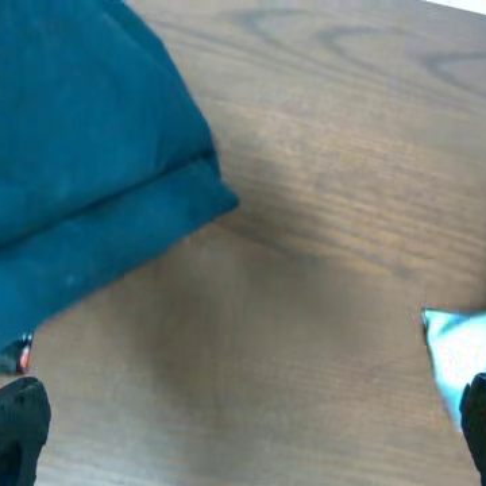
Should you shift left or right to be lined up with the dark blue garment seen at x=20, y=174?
left
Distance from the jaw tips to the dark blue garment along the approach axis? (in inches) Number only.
5.6
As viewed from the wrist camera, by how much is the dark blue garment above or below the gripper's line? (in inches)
0.3 up
